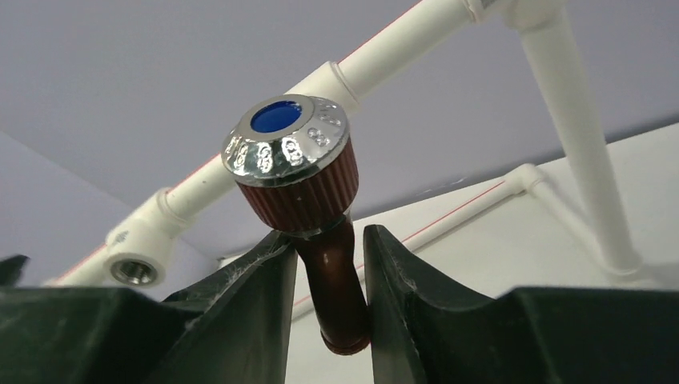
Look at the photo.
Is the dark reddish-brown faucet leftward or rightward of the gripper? For alignment with the dark reddish-brown faucet, the direction of travel is left.
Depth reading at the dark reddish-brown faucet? The image puts the dark reddish-brown faucet at a depth of 3.6 in.
